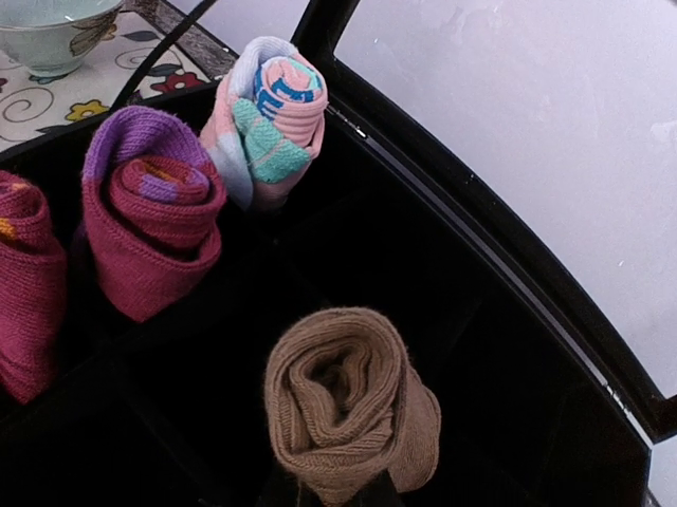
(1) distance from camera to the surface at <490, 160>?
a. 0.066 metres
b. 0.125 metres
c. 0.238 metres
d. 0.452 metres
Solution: c.
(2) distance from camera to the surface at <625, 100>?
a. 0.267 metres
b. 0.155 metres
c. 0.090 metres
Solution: b.
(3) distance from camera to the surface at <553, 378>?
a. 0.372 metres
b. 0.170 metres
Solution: b.
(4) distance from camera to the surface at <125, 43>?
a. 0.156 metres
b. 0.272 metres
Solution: b.
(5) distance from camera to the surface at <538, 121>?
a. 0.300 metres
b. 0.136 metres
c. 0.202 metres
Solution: c.
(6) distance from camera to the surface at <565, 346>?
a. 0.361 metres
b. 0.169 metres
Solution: b.
